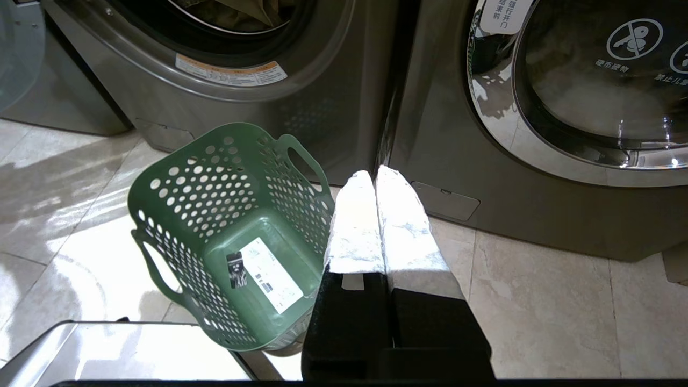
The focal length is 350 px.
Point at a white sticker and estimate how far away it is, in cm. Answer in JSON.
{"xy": [280, 289], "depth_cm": 83.4}
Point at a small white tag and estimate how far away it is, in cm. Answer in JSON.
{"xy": [493, 19], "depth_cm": 44.9}
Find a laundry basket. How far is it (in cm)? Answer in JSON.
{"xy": [230, 213], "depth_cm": 86.1}
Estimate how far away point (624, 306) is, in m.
0.859
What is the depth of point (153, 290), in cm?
82.5
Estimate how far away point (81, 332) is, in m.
0.544
